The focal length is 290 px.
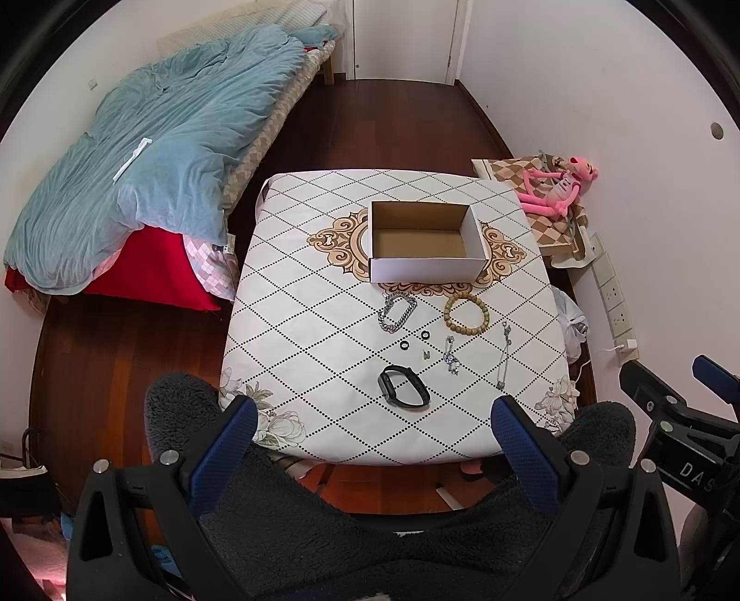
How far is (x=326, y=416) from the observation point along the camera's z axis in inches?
14.36

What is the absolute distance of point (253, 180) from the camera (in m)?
1.183

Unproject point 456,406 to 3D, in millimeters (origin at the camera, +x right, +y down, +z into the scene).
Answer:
(117, 131, 372)

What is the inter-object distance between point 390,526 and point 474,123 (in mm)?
2072

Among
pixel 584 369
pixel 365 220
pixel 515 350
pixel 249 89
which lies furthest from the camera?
pixel 584 369

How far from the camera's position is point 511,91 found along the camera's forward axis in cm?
103.6

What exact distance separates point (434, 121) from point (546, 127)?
812 mm

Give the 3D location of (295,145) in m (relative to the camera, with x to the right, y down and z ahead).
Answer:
(-0.424, -0.915, 1.309)

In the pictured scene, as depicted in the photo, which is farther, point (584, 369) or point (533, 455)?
point (584, 369)

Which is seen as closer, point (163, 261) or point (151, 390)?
point (151, 390)

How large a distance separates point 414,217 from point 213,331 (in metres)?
0.775

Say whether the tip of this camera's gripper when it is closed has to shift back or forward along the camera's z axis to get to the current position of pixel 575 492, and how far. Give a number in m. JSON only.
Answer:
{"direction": "back", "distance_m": 0.082}

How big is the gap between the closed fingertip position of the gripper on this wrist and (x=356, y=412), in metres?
0.258

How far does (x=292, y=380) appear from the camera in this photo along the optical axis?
38.4 cm

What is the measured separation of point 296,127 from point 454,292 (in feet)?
5.167

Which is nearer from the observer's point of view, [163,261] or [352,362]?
[352,362]

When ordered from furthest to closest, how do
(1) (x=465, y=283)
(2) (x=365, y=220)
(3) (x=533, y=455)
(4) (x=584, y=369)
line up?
1. (4) (x=584, y=369)
2. (2) (x=365, y=220)
3. (1) (x=465, y=283)
4. (3) (x=533, y=455)

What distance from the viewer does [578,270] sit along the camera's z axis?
2.717 feet

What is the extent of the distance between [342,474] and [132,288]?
33.05 inches

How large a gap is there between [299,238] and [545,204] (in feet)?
2.847

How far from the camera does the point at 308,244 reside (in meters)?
0.482

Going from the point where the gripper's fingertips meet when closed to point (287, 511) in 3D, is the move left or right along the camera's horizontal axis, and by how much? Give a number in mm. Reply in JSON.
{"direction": "left", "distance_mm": 101}

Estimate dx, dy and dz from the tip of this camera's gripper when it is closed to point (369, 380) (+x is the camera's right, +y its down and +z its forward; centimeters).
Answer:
(-0.4, 5.8, 25.6)

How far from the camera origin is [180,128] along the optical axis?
43.0cm

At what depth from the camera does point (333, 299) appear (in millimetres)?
438

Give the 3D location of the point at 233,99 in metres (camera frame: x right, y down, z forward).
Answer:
(-0.397, -0.608, 0.559)

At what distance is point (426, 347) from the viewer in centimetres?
40.8
